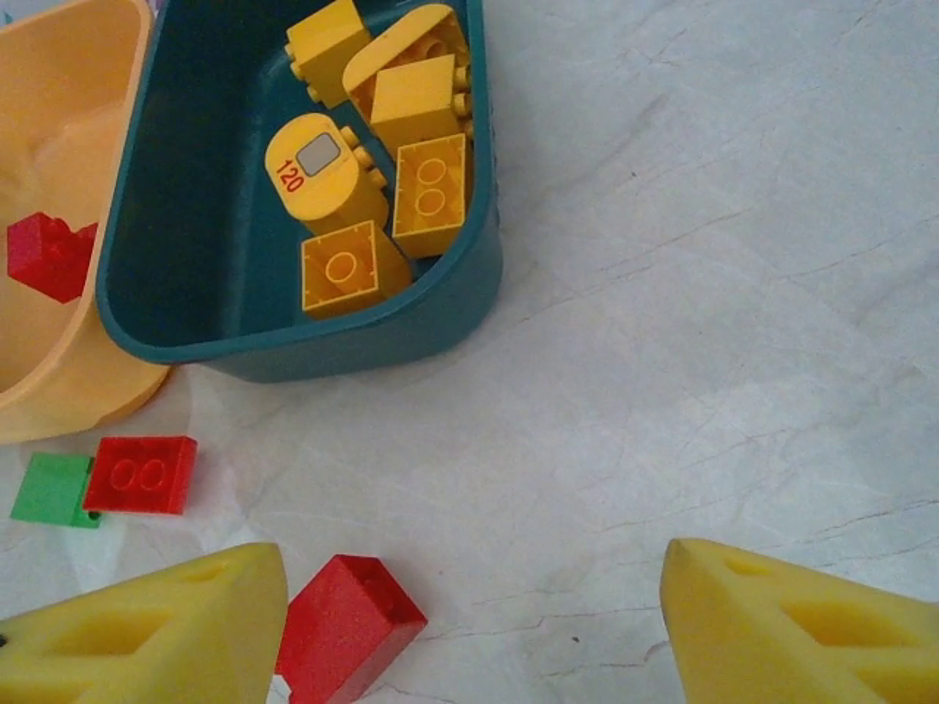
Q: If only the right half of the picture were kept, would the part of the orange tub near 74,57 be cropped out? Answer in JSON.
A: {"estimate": "yes"}
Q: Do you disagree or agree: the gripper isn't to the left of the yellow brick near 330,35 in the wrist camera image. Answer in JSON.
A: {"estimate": "agree"}
